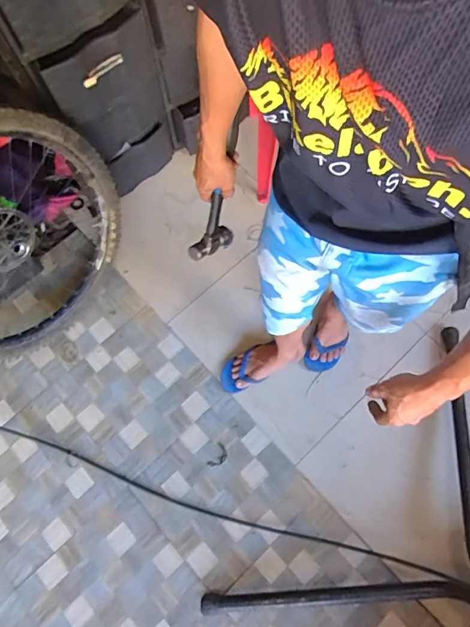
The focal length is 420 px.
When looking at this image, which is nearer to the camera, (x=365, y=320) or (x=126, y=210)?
(x=365, y=320)

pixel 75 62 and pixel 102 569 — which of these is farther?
pixel 102 569

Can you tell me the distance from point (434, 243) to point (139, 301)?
105.2 centimetres

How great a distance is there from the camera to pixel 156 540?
1.179 meters

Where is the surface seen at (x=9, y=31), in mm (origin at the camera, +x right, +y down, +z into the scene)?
(-465, -582, 865)

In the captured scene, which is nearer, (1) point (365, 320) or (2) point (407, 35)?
(2) point (407, 35)

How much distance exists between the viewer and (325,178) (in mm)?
411

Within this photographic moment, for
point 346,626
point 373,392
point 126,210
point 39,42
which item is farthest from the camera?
point 126,210

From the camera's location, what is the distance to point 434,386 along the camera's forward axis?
1.783ft

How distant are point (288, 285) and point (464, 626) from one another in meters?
1.040

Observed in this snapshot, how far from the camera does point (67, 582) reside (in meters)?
1.152

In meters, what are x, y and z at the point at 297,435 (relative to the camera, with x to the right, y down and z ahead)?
(0.187, 0.364, 1.251)

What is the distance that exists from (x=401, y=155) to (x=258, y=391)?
3.485ft

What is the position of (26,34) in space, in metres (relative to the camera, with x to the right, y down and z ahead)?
(-0.444, -0.594, 0.892)

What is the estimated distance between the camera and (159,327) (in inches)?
54.27

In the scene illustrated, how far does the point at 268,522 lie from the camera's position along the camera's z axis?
1.181 metres

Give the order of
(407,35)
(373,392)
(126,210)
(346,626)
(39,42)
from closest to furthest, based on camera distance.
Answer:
(407,35) → (373,392) → (39,42) → (346,626) → (126,210)

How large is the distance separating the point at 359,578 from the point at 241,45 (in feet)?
4.069

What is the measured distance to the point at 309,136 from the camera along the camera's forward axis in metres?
0.354

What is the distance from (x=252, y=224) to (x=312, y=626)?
1.189 m

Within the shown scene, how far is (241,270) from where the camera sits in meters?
1.412

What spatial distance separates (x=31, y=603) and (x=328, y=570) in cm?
81.1

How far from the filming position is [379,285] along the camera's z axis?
2.048 ft
